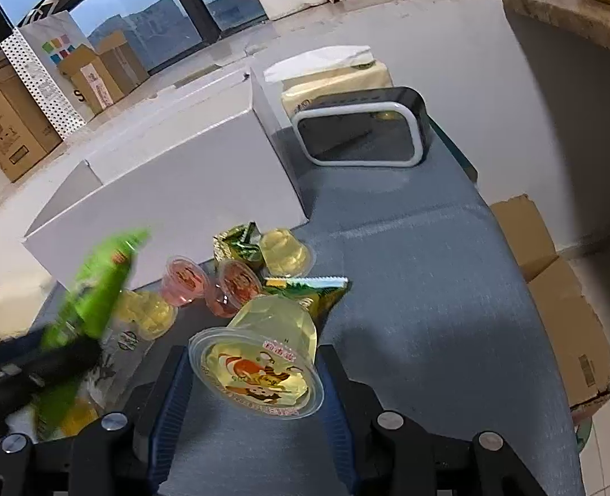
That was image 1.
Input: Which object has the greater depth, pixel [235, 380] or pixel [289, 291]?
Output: pixel [289, 291]
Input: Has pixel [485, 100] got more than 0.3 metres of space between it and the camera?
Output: Yep.
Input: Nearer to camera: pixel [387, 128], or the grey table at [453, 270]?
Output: grey table at [453, 270]
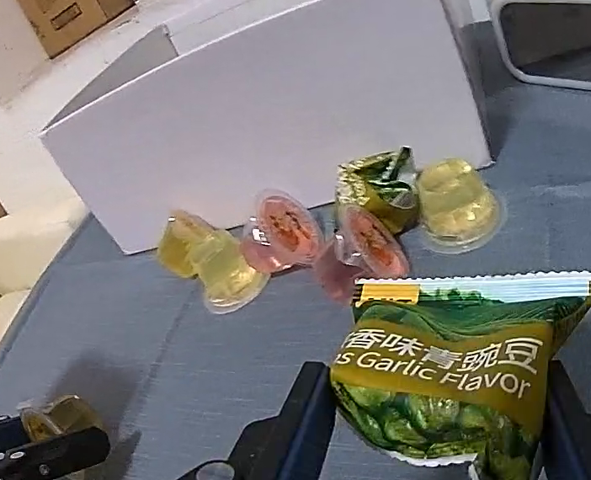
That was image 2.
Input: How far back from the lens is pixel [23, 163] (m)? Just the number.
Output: 1.002
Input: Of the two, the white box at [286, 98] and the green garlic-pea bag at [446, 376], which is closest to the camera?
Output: green garlic-pea bag
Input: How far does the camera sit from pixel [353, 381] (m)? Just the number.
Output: 0.109
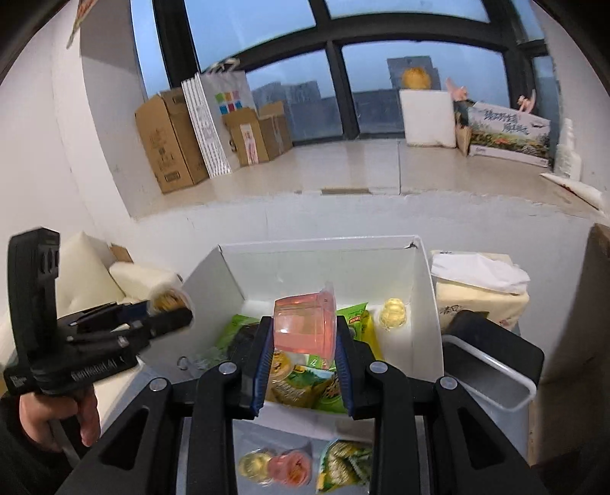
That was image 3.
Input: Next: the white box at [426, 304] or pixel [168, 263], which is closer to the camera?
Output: white box at [426, 304]
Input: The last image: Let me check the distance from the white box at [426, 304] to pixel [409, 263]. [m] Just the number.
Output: 0.081
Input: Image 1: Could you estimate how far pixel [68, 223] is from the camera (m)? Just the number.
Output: 0.277
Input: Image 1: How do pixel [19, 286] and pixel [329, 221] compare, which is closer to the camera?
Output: pixel [329, 221]
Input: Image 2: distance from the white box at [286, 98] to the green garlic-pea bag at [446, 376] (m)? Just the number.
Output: 0.199
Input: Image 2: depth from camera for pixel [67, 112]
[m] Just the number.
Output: 0.360
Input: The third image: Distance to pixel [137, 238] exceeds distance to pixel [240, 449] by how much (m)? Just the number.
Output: 0.578
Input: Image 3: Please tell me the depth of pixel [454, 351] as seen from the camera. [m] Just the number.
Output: 0.189
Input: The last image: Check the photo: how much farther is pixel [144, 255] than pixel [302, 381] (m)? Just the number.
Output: 0.610
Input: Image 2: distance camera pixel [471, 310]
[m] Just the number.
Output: 0.121
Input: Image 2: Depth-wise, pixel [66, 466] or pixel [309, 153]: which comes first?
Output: pixel [66, 466]
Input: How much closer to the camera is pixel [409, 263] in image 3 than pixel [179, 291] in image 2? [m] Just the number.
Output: 0.056
